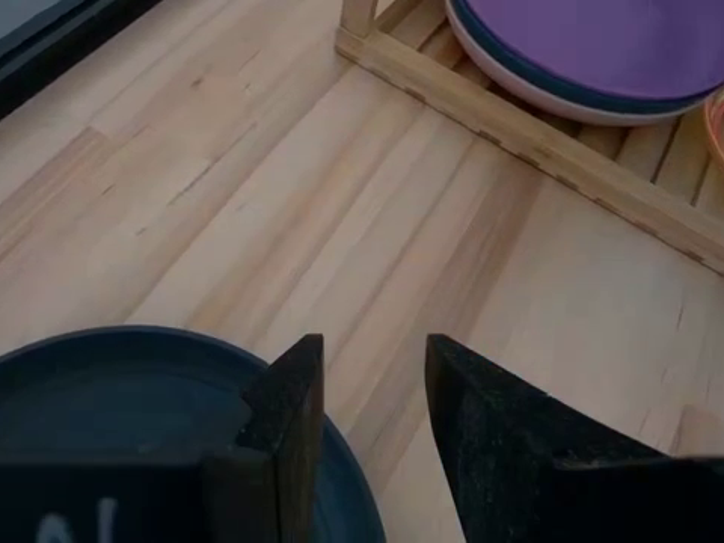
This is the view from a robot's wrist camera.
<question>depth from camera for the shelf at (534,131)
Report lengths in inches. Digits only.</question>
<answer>11.8</answer>
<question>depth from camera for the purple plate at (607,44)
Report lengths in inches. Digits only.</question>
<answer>12.6</answer>
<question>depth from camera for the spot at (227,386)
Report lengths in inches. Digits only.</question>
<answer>8.1</answer>
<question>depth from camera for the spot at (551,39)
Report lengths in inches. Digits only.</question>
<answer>12.3</answer>
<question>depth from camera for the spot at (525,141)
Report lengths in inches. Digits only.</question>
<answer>11.9</answer>
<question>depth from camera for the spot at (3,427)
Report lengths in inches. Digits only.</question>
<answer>7.1</answer>
